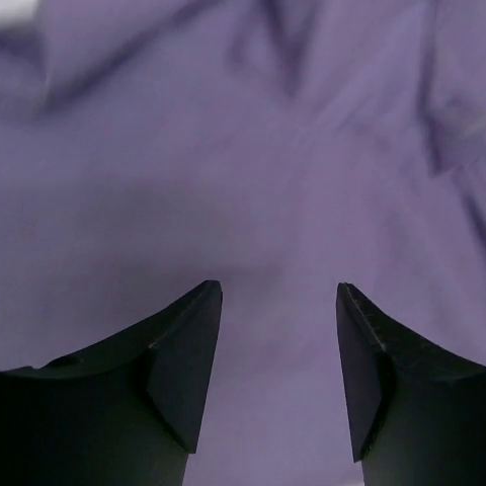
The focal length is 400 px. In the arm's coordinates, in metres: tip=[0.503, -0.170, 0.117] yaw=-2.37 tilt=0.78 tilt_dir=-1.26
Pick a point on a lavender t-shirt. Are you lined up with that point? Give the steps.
Lavender t-shirt: pixel (279, 149)
Spot straight below the gripper: (216, 243)
Offset right in the picture ≈ 0.039 m
Offset up in the picture ≈ 0.056 m
Picture right, in the arm's axes = (cos(yaw), sin(yaw)) = (cos(-2.37), sin(-2.37)) = (-0.717, -0.697)
Picture up, in the arm's axes = (-sin(yaw), cos(yaw)) = (0.697, -0.717)
Move = offset right * picture right + offset up * picture up = 0.039 * (-0.717, -0.697) + 0.056 * (0.697, -0.717) = (0.011, -0.067) m
Target = tip + move = (0.503, -0.170) + (0.011, -0.067) = (0.514, -0.237) m
Length of the move = sqrt(0.011^2 + (-0.067)^2) = 0.068 m
Lined up (within 0.02 m)? 0.068 >= 0.02, so no
